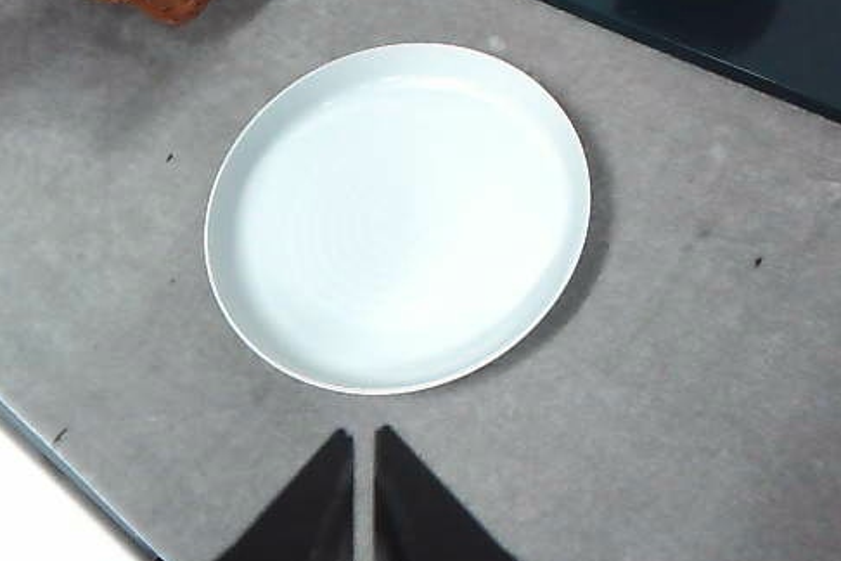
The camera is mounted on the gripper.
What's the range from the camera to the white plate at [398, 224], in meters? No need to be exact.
It's about 0.38m away.

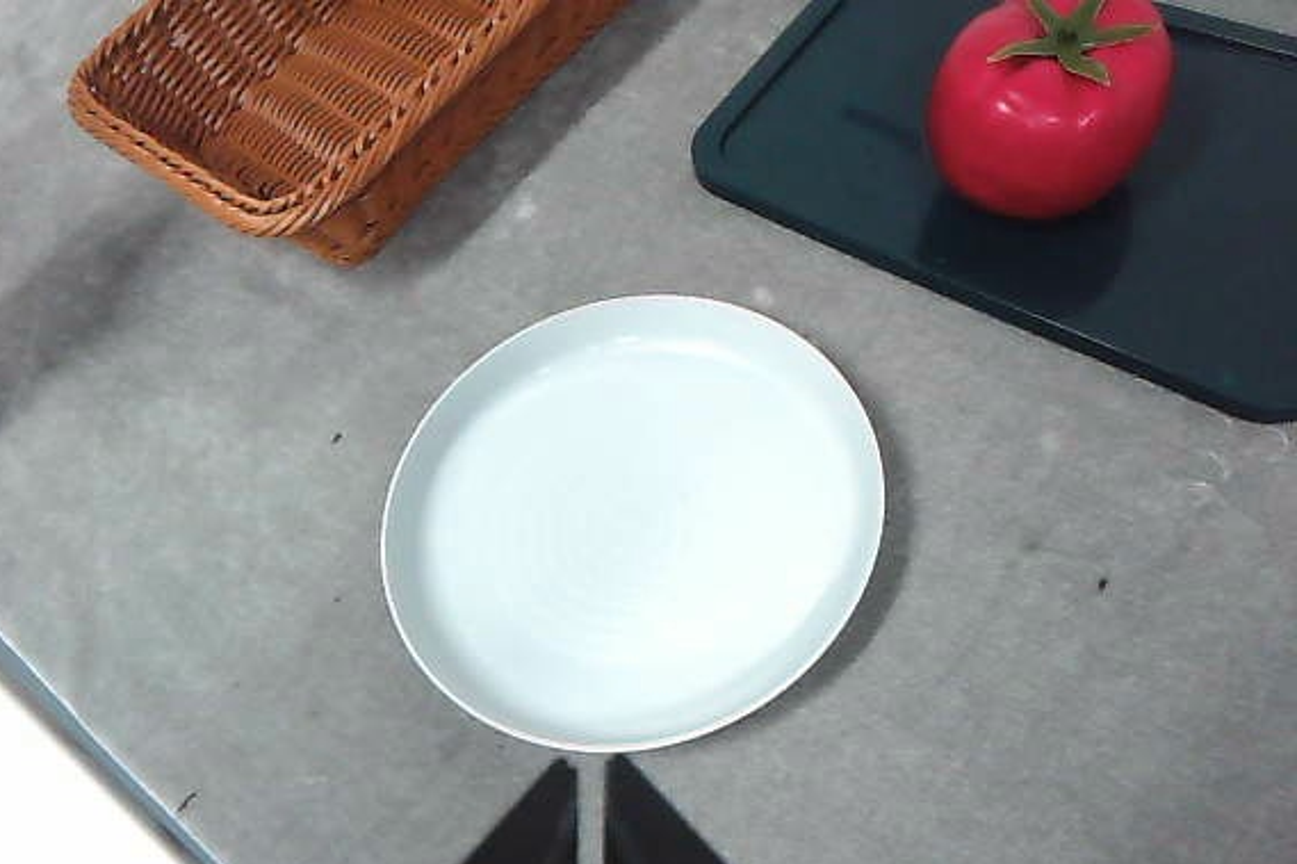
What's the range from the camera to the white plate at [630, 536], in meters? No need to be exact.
It's about 0.38m away.

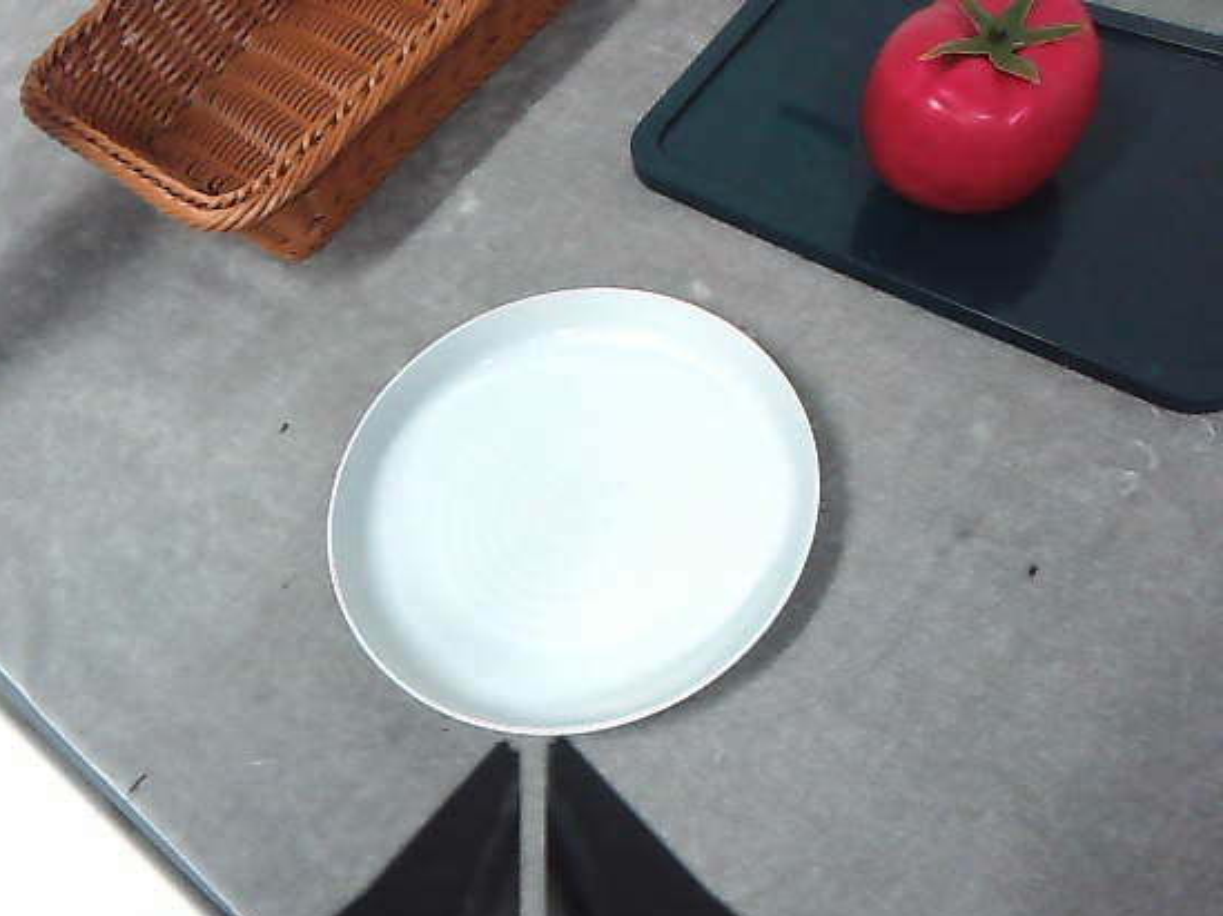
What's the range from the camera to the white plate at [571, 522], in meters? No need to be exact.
It's about 0.38m away.

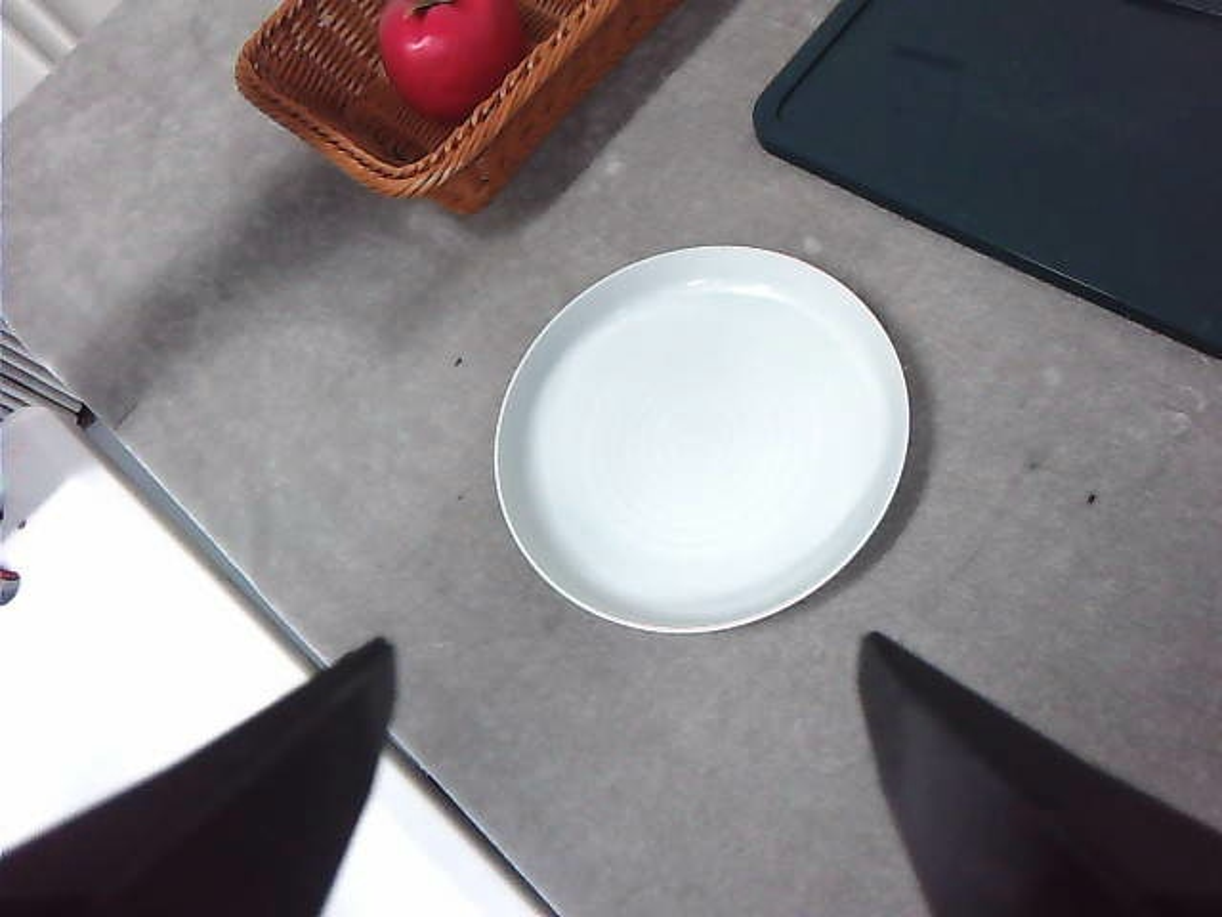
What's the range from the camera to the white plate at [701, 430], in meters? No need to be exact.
It's about 0.39m away.

